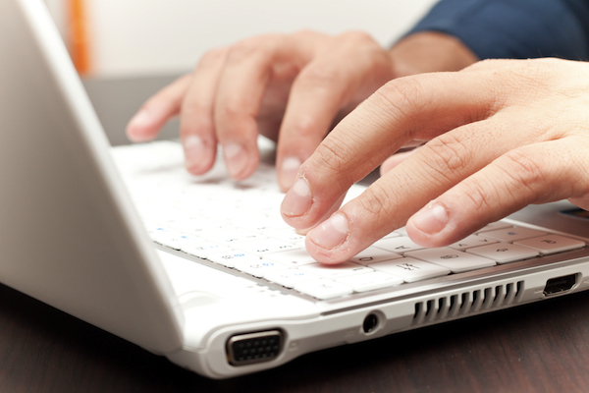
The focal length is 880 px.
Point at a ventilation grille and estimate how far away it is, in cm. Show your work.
Location: (467, 303)
Edge pixels: (413, 315), (522, 290)
Size in pixels = √((522 − 413)² + (315 − 290)²) = 112 px
Physical size ≈ 3.5 cm
Depth = focal length × physical size ÷ size in pixels = 880 × 3.5 ÷ 112 = 27.5 cm
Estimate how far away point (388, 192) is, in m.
0.311
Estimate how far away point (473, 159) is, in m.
0.317
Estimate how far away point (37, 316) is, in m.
0.301
